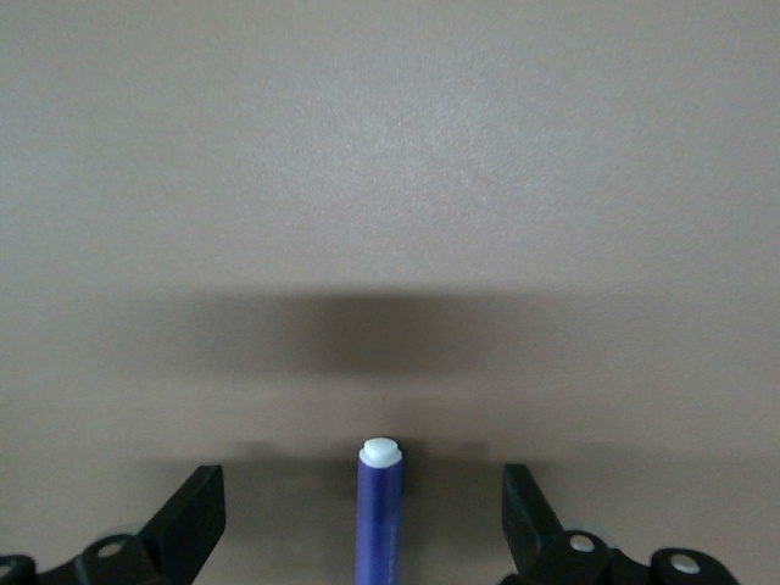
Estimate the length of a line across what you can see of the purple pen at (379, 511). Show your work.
True span ≈ 1.5 cm
Edges: (356, 510), (399, 512)
Span in pixels = sqrt((399 - 356)^2 + (512 - 510)^2) = 43 px
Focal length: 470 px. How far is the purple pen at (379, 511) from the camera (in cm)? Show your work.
Depth = focal length * true span / span in pixels = 470 * 1.5 / 43 = 16.4 cm
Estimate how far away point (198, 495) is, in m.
0.13
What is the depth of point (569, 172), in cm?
15.4
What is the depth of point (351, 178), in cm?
15.6
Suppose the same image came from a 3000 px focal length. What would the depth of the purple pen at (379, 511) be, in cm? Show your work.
Depth = focal length * true span / span in pixels = 3000 * 1.5 / 43 = 104.7 cm
